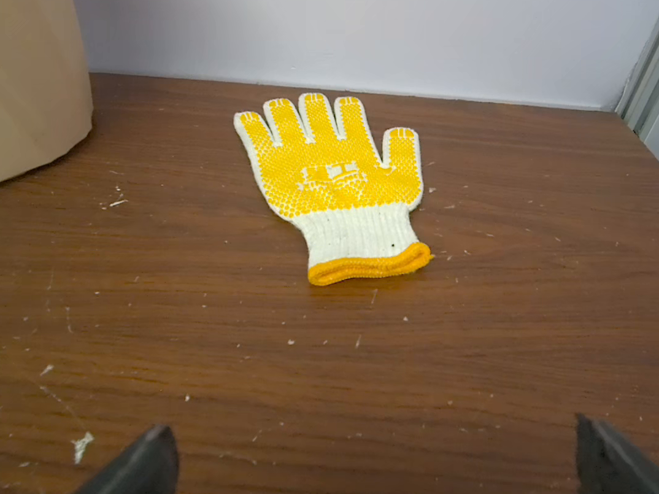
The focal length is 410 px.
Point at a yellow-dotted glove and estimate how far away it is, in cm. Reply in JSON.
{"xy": [347, 194], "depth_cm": 29.6}
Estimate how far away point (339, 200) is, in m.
0.29
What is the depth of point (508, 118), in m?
0.42
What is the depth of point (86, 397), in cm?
18.9
